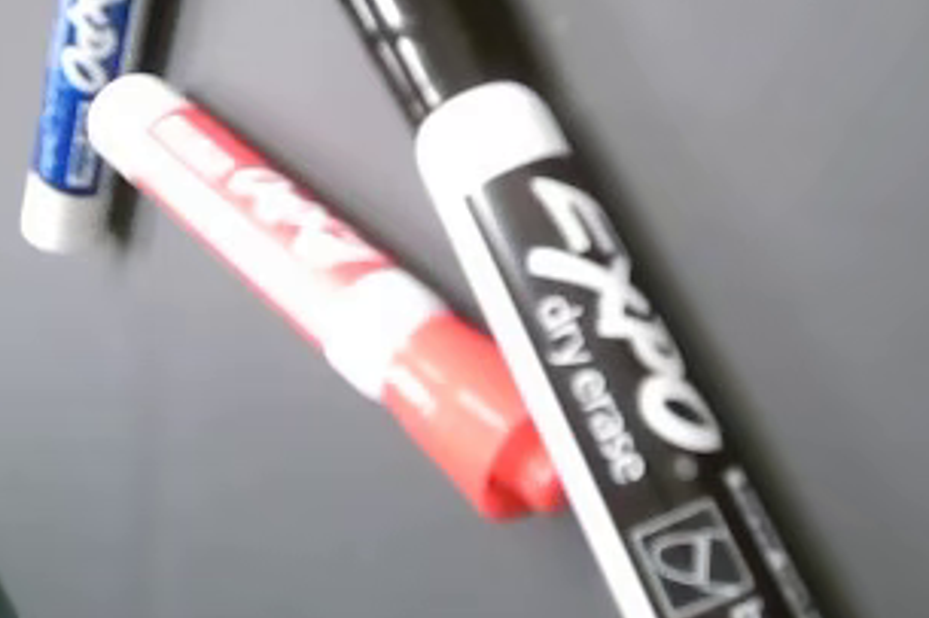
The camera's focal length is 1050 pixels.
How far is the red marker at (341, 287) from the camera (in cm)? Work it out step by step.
Physical span: about 1.6 cm
Opposite edges: (299, 333), (376, 250)
Apparent span = sqrt((376 - 299)^2 + (333 - 250)^2) = 113 px
Depth = focal length * physical span / apparent span = 1050 * 1.6 / 113 = 14.9 cm
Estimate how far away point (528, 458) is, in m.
0.121
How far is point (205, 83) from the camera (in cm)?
20.0
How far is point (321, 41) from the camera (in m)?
0.166
